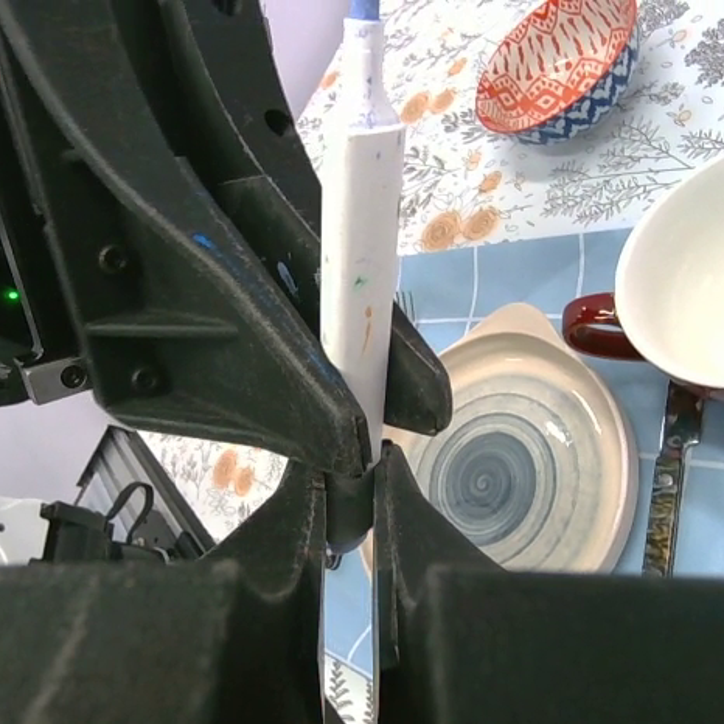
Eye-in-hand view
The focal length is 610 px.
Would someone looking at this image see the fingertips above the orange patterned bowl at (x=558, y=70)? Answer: No
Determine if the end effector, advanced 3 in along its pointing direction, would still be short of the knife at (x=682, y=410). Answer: Yes
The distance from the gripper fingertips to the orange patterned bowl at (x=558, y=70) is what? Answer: 16.5 in
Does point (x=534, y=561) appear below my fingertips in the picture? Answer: Yes
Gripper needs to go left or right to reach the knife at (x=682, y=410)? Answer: Right
